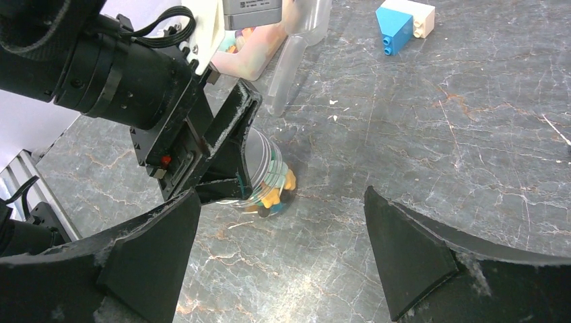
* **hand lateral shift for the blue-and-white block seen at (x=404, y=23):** Right by 145 mm
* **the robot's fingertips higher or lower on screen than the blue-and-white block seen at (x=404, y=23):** Lower
